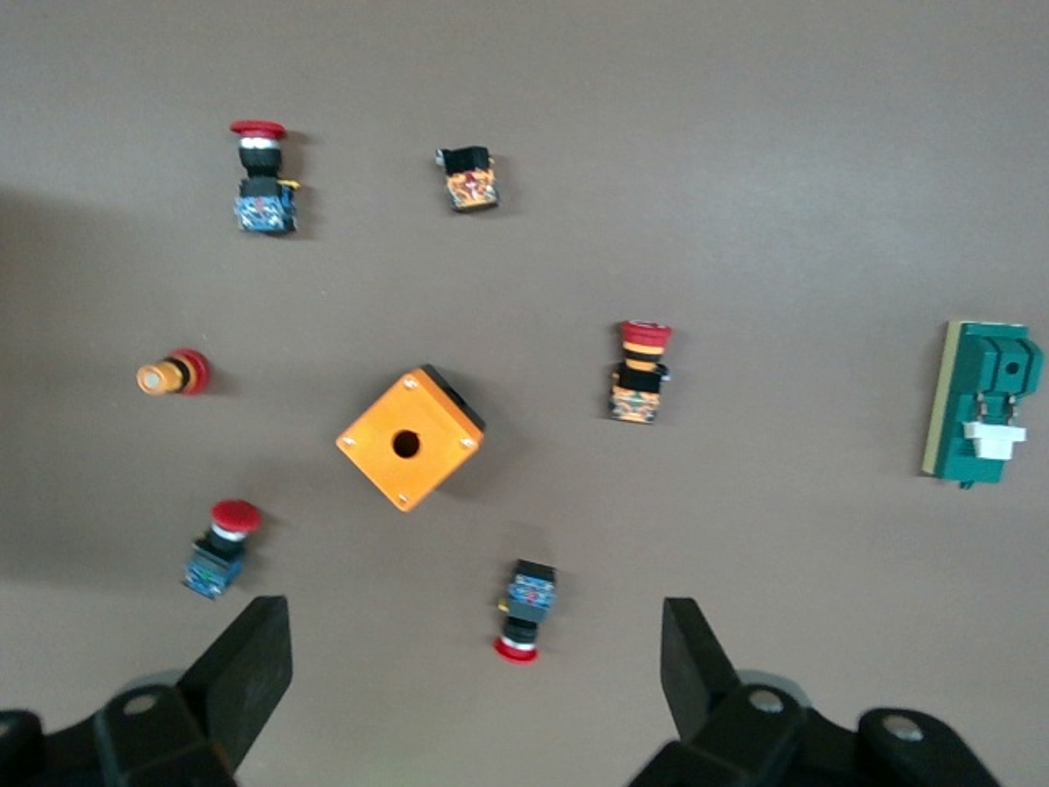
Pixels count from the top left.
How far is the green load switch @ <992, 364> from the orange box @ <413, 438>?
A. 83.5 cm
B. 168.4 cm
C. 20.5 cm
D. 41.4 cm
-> D
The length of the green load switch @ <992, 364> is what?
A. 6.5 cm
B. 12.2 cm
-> B
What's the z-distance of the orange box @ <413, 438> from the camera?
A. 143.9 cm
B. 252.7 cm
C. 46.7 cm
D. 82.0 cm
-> C
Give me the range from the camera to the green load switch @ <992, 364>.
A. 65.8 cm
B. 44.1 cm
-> B
